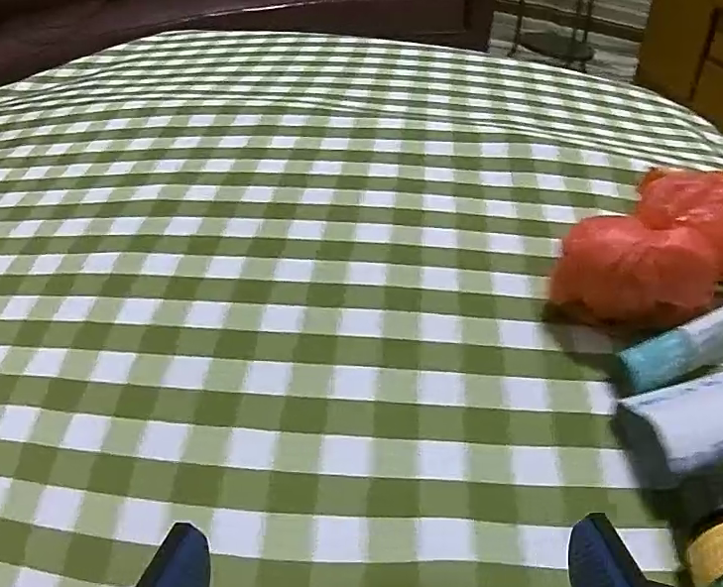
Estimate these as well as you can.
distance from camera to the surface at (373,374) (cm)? About 19.5 cm.
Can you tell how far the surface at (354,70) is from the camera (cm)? About 46.1 cm.
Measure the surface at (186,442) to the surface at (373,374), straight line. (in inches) About 2.5 in.
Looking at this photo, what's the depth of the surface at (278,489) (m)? About 0.162 m.
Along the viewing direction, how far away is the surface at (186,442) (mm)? About 173 mm.
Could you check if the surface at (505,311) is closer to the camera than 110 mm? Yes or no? No.
